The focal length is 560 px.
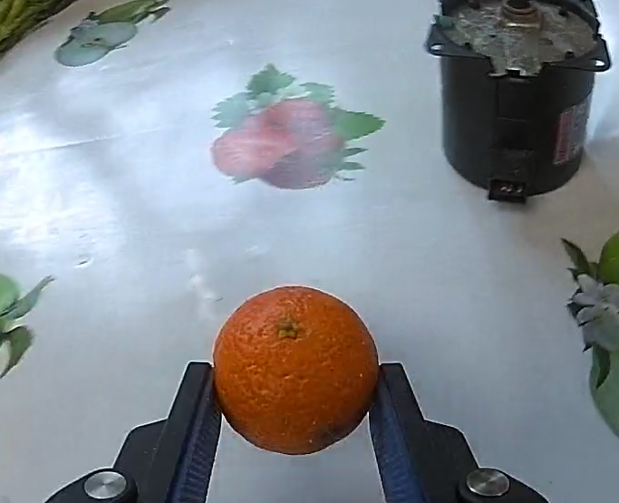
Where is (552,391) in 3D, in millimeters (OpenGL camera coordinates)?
(70, -41, -146)

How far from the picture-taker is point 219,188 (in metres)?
0.22

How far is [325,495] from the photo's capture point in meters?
0.14

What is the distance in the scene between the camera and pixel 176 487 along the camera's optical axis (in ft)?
0.26

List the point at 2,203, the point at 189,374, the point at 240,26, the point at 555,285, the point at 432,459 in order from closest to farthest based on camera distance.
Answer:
the point at 432,459, the point at 189,374, the point at 555,285, the point at 2,203, the point at 240,26

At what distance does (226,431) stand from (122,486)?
0.08m

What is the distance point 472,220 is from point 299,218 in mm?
62

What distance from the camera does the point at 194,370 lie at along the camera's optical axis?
0.368 ft

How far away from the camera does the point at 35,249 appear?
0.21m

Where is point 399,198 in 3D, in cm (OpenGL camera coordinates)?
(3.3, 2.0, -20.3)

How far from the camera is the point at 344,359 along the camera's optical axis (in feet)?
0.35

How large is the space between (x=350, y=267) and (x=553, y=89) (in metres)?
0.09

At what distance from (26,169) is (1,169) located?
0.02 meters

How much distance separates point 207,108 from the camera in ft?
0.85

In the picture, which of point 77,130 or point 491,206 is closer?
point 491,206

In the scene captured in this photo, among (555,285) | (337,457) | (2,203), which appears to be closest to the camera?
(337,457)

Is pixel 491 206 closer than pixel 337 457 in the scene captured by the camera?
No

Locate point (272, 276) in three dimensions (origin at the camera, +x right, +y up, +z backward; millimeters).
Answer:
(-12, -9, -188)

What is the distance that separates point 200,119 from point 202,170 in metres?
0.04

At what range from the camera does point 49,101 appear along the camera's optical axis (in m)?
0.29

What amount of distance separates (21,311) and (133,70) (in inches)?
6.46

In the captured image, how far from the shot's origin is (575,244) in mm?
177

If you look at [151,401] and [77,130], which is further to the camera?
[77,130]
